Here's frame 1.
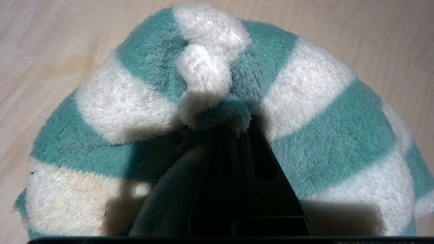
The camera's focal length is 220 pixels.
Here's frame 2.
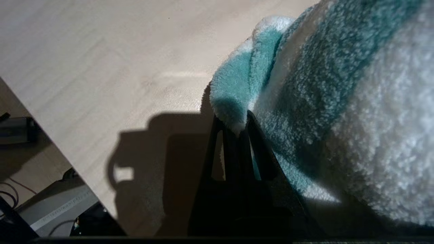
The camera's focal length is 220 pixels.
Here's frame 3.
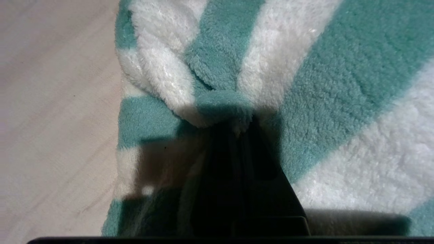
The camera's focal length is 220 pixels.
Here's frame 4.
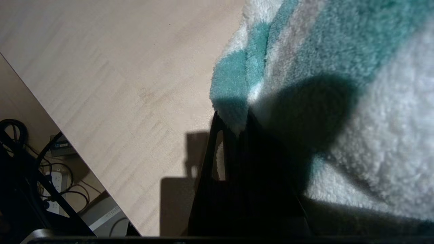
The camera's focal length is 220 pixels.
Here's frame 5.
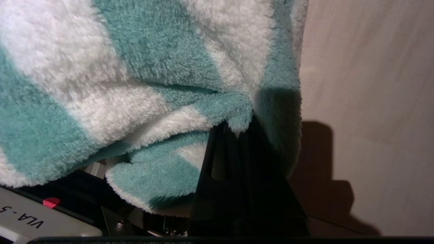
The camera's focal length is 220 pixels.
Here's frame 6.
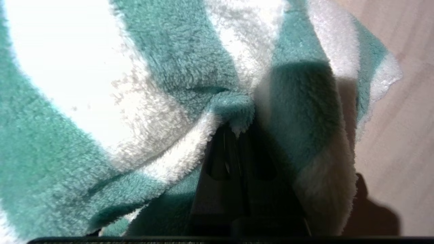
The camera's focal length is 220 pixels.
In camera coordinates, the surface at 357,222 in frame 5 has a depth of 17 cm.
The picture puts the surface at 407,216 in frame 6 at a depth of 14 cm.
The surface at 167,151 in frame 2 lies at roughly 16 cm from the camera.
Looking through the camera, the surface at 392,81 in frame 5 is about 16 cm away.
